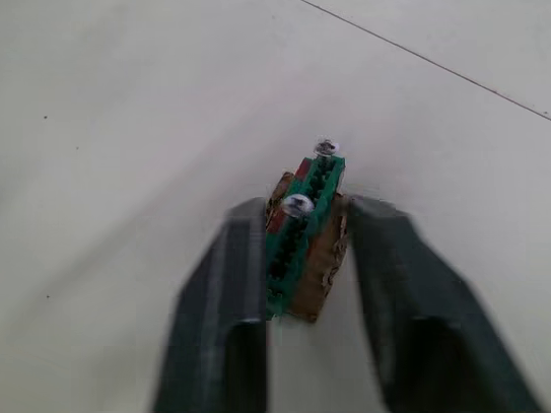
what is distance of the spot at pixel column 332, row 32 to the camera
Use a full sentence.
The spot at pixel column 332, row 32 has a depth from the camera of 176 millimetres.
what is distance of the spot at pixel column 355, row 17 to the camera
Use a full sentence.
The spot at pixel column 355, row 17 has a depth from the camera of 180 millimetres.
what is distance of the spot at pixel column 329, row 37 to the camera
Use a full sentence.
The spot at pixel column 329, row 37 has a depth from the camera of 174 millimetres.
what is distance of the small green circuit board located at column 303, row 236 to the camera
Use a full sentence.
The small green circuit board located at column 303, row 236 has a depth from the camera of 100 millimetres.
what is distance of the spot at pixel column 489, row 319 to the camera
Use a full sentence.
The spot at pixel column 489, row 319 has a depth from the camera of 67 millimetres.
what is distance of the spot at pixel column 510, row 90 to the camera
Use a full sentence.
The spot at pixel column 510, row 90 has a depth from the camera of 152 millimetres.
